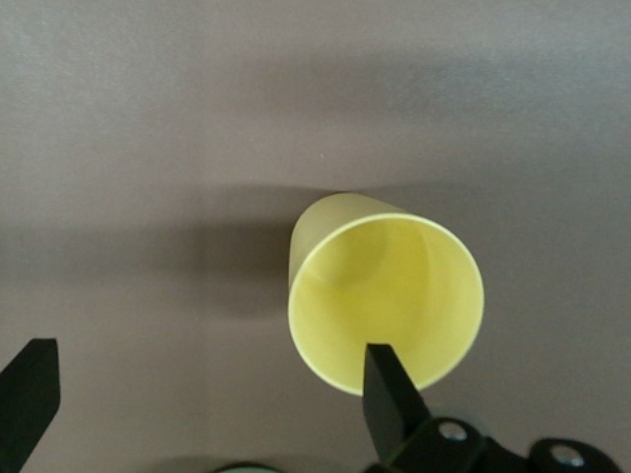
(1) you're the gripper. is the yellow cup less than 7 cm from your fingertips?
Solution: no
